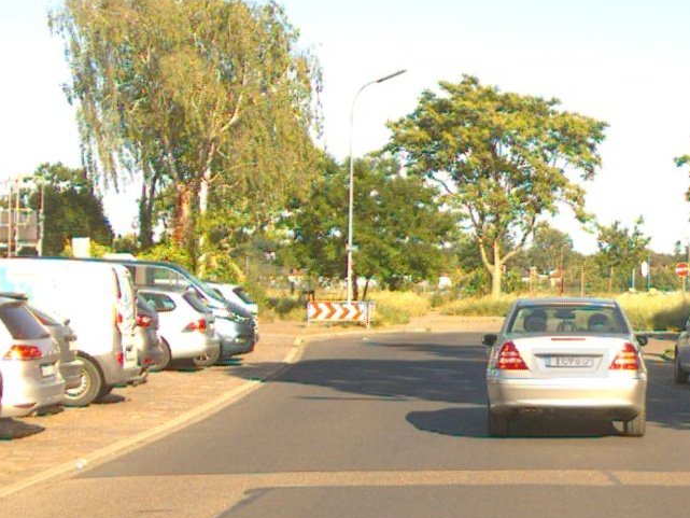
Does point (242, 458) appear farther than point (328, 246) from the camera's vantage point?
No

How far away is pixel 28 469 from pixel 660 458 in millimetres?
5825

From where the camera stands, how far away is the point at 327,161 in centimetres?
7299

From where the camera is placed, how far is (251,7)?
69.9 metres

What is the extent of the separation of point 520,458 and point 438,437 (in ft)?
9.16

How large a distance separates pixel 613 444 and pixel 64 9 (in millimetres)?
55872

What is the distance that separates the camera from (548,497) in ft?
43.5

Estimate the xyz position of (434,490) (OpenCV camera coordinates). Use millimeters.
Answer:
(709, 1760, 13918)

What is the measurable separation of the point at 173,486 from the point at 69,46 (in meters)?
55.8

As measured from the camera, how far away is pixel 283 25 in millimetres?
65992

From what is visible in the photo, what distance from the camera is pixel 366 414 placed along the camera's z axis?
22534mm

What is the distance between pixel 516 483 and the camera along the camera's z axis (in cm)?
1420

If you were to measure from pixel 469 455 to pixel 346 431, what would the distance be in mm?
3556

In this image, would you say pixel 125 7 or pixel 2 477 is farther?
pixel 125 7

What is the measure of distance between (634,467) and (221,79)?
46621 mm

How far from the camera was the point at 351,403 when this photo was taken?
81.7 ft

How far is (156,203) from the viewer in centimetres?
7611

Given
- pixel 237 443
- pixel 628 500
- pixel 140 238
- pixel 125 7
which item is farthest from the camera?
pixel 140 238

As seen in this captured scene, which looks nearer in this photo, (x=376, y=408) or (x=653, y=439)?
(x=653, y=439)

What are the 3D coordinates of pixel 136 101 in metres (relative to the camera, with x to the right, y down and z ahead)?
(-8.36, -6.09, 73.17)

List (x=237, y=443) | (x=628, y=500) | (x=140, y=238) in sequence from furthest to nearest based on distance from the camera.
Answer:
(x=140, y=238) > (x=237, y=443) > (x=628, y=500)

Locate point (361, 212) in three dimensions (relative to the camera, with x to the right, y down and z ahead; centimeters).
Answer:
(69, -180, 7154)

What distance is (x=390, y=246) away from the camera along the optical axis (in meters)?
70.0
